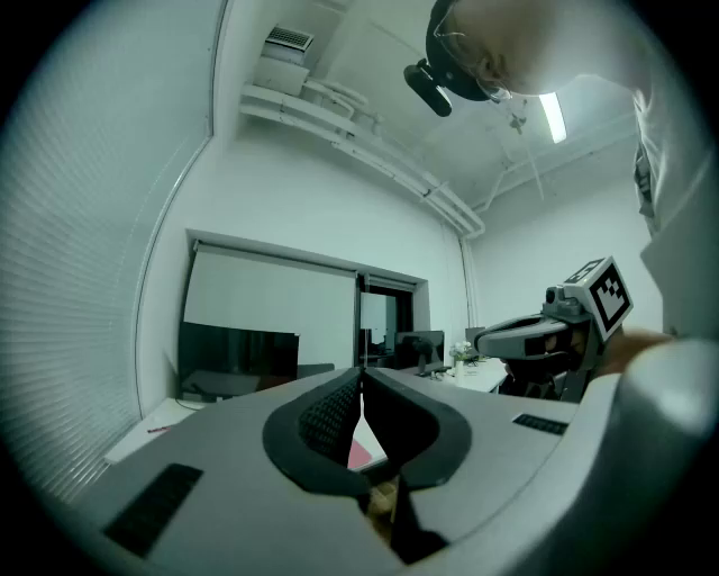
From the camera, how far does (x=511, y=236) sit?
7.506 feet

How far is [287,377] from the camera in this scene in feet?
2.751

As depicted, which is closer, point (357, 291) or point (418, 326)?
point (357, 291)

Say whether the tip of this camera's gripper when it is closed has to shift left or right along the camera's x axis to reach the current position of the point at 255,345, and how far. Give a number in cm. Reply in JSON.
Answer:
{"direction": "left", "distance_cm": 55.9}

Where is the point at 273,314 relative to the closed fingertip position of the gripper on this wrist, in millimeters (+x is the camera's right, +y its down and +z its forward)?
(-657, 153, 1070)

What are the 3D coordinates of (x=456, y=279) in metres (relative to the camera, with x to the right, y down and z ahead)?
(1.511, -0.115, 2.451)

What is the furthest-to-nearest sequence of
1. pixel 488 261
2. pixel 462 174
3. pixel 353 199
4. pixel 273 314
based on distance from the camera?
pixel 488 261, pixel 462 174, pixel 353 199, pixel 273 314

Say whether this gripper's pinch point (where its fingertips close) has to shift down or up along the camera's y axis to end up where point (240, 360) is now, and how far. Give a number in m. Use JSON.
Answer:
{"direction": "down", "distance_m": 0.334}

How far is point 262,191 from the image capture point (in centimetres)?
116.4

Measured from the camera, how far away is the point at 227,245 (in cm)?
106.2

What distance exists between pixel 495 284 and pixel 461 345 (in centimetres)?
199.2

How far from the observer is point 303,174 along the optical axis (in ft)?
4.597

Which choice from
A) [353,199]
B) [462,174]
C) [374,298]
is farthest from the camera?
[462,174]

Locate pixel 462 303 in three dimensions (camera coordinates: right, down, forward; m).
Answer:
(1.602, 0.256, 2.427)

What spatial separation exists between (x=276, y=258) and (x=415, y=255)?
59.30 inches

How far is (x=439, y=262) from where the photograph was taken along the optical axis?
225.3cm

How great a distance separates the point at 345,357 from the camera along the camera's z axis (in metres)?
1.409

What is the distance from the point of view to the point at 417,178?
1.946 meters

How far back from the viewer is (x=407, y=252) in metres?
1.904

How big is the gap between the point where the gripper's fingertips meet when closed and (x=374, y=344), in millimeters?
1798

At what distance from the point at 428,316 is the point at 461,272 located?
49.79 inches

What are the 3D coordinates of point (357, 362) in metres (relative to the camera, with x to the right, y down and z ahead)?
(-0.024, 0.724, 1.533)

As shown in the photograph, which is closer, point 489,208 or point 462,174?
point 462,174

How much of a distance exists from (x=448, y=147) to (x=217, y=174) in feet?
9.180

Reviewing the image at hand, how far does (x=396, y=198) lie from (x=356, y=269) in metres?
1.185

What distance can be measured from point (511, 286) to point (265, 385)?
133.21 inches

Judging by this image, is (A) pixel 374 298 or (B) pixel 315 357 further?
(A) pixel 374 298
